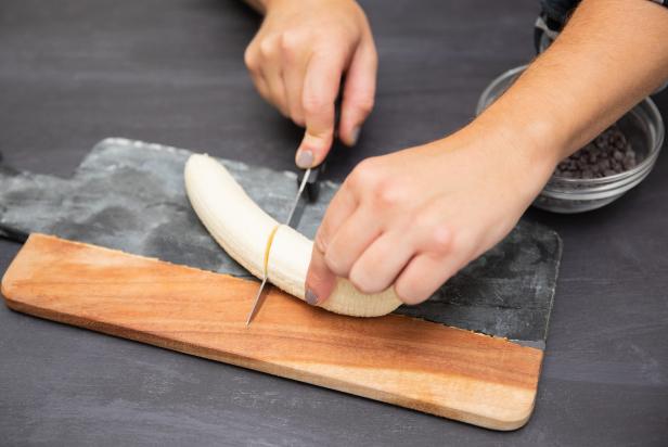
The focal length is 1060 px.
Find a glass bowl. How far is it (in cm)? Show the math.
Pixel: (602, 187)
Edge pixels: (476, 113), (652, 167)
Size in pixels = sqrt((652 - 476)^2 + (167 - 113)^2) = 184 px
Real size ≈ 12.6 cm
Distance = focal length * real size / size in pixels = 1060 * 12.6 / 184 = 72.6 cm
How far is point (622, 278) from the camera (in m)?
0.715
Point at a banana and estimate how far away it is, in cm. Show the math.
Pixel: (267, 241)
Edge pixels: (184, 176), (382, 315)
Size in pixels = sqrt((382 - 184)^2 + (315 - 176)^2) = 242 px
Real size ≈ 15.9 cm
Distance = focal length * real size / size in pixels = 1060 * 15.9 / 242 = 69.6 cm
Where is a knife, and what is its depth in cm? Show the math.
Pixel: (311, 196)
Edge pixels: (246, 324), (322, 164)
Size in pixels = sqrt((322 - 246)^2 + (324 - 164)^2) = 177 px
Real size ≈ 12.4 cm
Distance = focal length * real size / size in pixels = 1060 * 12.4 / 177 = 74.3 cm
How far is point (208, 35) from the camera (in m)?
0.900
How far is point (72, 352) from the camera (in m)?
0.695
